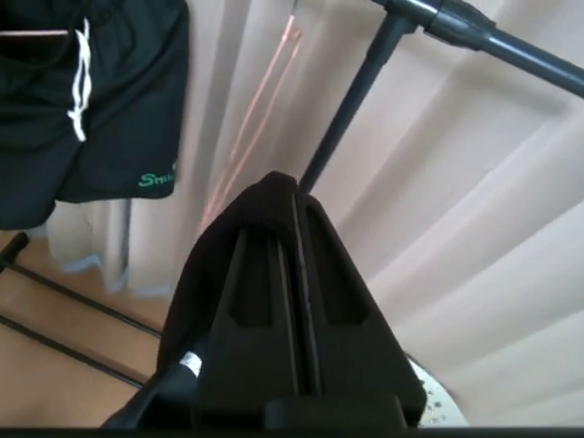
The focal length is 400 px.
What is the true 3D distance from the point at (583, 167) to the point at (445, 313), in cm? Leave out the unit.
44.7
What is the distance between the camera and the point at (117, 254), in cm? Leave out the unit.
114.6
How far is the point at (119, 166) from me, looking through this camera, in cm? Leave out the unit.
70.6
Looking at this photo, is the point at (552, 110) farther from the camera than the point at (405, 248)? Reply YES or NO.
NO
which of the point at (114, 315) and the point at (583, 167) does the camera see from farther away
point at (114, 315)
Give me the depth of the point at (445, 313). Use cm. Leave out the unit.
94.3
